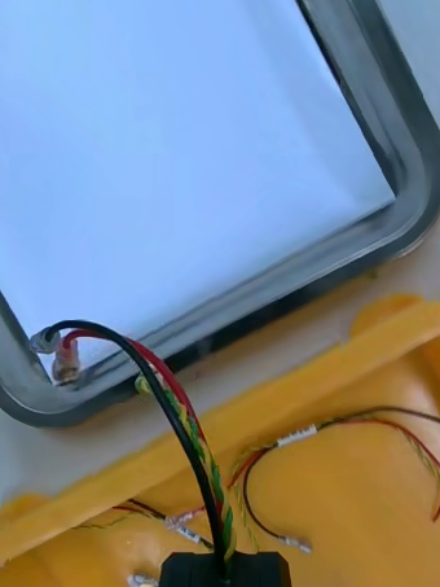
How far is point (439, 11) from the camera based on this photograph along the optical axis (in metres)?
0.254

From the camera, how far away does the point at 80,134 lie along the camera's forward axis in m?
0.271

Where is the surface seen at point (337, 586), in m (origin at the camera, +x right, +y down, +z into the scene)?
(0.072, 0.181, 0.303)

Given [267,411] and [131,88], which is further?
[131,88]

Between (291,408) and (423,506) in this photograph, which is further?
(423,506)

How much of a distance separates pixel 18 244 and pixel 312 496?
0.221 m

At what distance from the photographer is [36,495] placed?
1.018 ft

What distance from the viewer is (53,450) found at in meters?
0.306

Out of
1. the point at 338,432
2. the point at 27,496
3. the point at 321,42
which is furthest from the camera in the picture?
the point at 27,496

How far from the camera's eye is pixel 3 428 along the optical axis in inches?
12.07

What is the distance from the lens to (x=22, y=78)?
0.881 ft

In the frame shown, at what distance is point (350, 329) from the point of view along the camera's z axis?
0.921 ft

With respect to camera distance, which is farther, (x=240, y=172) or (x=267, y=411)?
(x=240, y=172)

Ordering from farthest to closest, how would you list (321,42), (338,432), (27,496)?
1. (27,496)
2. (338,432)
3. (321,42)

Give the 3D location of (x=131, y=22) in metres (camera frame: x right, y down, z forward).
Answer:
(-0.044, -0.135, 0.261)

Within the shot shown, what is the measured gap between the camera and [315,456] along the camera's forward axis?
291mm

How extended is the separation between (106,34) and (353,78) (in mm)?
125

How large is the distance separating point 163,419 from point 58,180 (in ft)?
0.477

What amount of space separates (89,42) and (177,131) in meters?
0.062

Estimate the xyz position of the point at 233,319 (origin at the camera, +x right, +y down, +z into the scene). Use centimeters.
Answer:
(0.7, 1.3, 25.4)

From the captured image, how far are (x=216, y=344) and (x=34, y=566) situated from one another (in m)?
0.191

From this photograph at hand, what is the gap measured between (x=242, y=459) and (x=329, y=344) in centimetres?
8.4

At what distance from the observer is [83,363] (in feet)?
0.952
